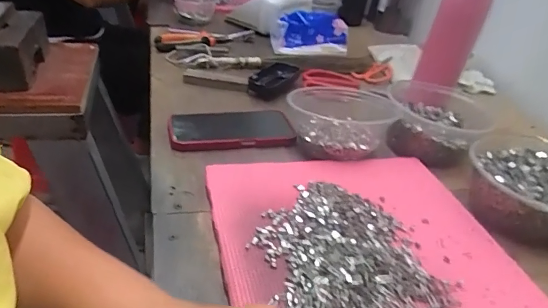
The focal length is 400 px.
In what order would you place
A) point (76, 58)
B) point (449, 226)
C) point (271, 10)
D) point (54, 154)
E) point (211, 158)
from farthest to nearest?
point (271, 10) > point (76, 58) > point (54, 154) > point (211, 158) > point (449, 226)

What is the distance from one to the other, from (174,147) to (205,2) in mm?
577

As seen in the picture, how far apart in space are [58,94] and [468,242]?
2.055ft

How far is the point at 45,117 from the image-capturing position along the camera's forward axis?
25.60 inches

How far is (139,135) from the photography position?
4.440 ft

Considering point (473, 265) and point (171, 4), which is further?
point (171, 4)

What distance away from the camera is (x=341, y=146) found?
1.630ft

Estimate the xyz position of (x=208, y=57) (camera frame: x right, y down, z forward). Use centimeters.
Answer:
(-12.1, -17.6, 73.4)

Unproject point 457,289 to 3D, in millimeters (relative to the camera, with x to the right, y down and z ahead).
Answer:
(153, 115, 355)

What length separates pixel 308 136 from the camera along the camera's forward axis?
516 mm

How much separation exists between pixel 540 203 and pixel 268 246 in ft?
0.860

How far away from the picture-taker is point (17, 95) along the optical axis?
0.633 metres

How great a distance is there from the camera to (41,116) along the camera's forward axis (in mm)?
650

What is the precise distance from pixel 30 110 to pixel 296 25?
538 millimetres

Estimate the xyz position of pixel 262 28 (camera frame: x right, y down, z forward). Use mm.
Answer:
(-30, -284, 934)

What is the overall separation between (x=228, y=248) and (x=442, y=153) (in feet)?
1.047

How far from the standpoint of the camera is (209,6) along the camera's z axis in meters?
0.951

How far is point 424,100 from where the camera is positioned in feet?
2.053

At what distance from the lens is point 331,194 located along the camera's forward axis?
1.402ft

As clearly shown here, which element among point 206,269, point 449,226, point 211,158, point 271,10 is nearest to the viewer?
point 206,269

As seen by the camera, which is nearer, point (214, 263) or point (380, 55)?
point (214, 263)

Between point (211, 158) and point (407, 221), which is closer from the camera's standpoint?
point (407, 221)

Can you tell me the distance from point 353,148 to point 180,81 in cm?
33.0
